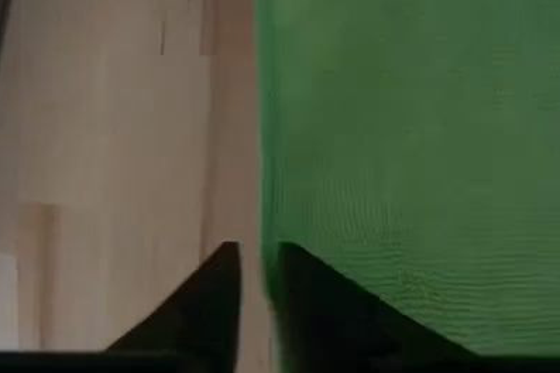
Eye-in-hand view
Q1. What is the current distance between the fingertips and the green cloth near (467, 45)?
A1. 3.6 inches

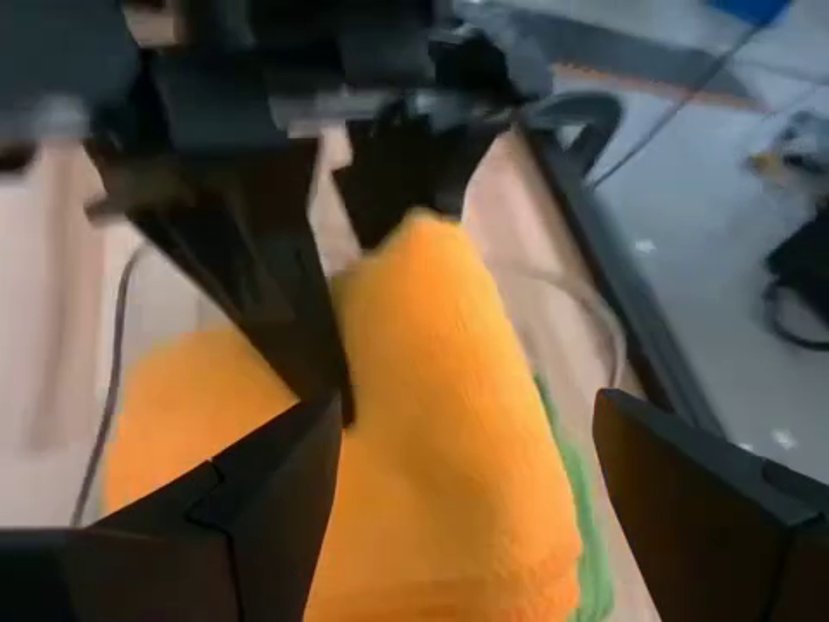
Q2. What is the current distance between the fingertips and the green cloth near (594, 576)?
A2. 8.2 inches

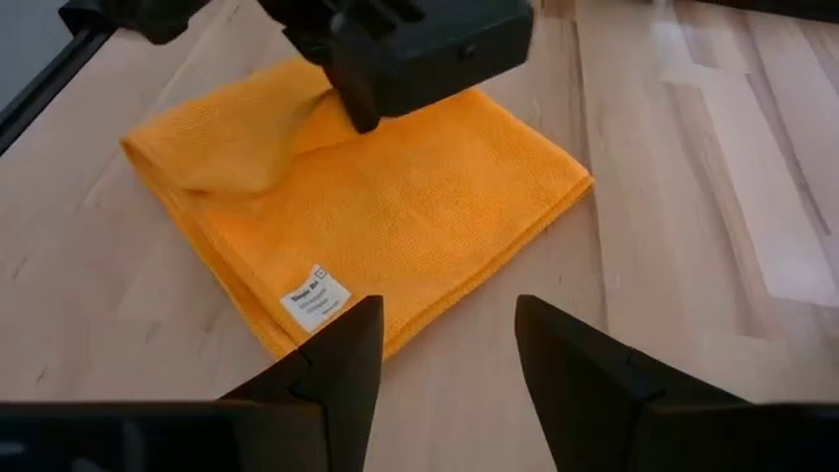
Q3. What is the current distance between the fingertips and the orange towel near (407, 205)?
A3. 5.0 inches

